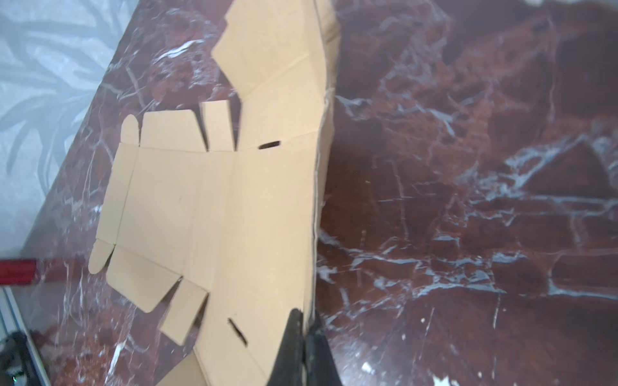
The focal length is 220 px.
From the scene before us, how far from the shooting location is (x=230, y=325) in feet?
0.631

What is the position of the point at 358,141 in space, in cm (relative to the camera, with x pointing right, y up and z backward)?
(5.5, 4.8, -21.0)

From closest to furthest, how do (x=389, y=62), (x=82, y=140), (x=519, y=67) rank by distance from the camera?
(x=519, y=67) < (x=389, y=62) < (x=82, y=140)

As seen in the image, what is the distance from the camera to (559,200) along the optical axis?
0.145m

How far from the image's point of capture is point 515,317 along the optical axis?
142 mm

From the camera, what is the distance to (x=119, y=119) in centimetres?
40.4

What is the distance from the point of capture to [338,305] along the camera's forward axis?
7.34 inches

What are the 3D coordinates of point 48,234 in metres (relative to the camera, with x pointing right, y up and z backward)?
(-0.489, -0.073, -0.421)

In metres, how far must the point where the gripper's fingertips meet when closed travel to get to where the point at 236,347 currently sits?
0.122

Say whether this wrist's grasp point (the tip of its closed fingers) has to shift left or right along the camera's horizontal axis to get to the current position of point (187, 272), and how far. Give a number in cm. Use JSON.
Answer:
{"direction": "left", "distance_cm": 13.2}

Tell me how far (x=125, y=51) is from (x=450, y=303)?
2.165ft

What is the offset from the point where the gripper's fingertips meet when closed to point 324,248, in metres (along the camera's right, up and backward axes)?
(0.023, 0.004, -0.106)

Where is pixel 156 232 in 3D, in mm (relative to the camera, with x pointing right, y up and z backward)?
(-193, -47, -291)

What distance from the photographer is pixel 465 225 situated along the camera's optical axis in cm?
16.3

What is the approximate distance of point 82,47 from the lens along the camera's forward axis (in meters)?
0.488

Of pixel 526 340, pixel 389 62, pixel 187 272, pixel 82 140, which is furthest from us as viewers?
pixel 82 140

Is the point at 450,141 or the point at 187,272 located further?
the point at 187,272

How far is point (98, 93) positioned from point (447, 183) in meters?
0.649

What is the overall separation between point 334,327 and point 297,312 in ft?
0.381

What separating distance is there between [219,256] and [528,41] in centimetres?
32.4

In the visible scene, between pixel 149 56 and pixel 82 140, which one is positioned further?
pixel 82 140

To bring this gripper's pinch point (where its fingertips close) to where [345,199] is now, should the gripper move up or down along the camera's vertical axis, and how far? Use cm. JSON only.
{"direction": "up", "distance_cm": 4.6}

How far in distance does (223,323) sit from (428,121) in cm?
25.0

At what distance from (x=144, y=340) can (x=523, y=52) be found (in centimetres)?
46.6

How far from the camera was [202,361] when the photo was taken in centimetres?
21.2

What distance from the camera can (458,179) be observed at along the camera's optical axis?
0.561ft
